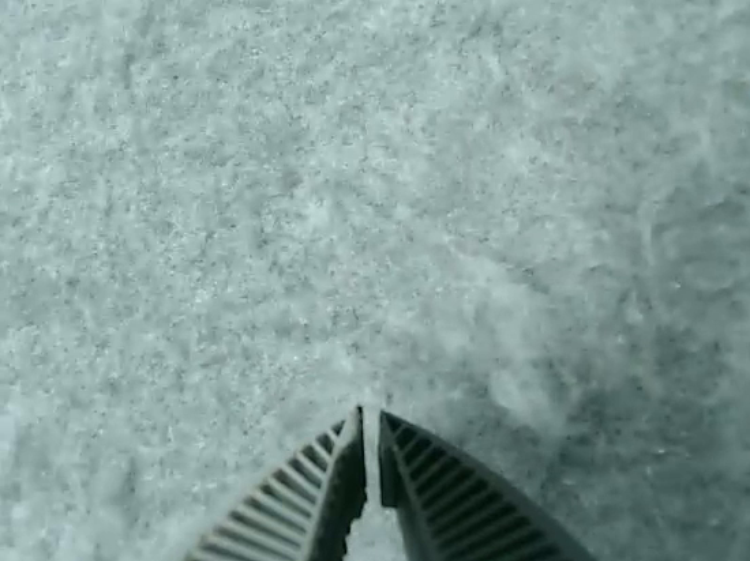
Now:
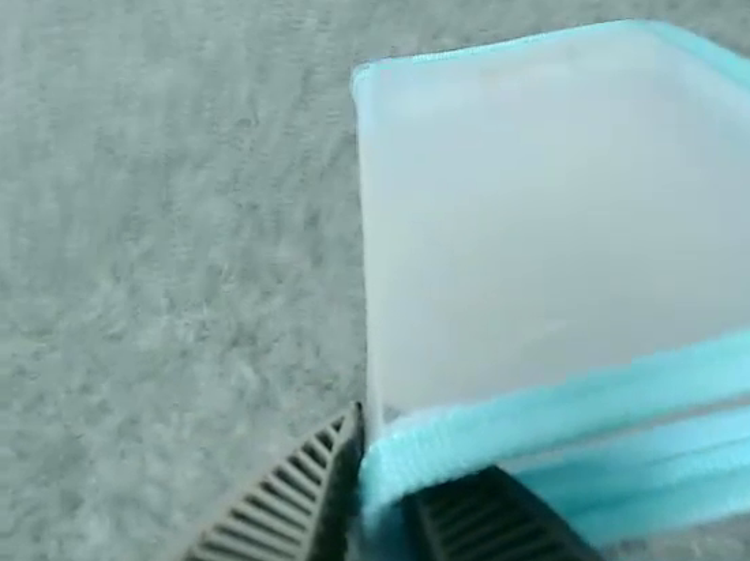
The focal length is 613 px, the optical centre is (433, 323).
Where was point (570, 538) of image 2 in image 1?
on the gripper
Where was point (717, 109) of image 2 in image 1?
out of view
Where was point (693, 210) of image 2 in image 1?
out of view
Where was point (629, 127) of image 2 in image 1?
out of view
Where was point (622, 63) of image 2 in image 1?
out of view
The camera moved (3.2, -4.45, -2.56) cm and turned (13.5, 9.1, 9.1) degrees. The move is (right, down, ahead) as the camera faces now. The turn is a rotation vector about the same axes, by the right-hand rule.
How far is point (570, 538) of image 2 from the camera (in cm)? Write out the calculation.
In image 1: it moves with the camera, so can't triangulate
Estimated depth: about 8.7 cm
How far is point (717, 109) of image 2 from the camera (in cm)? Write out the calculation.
In image 1: out of view, so can't triangulate
Estimated depth: about 21.4 cm
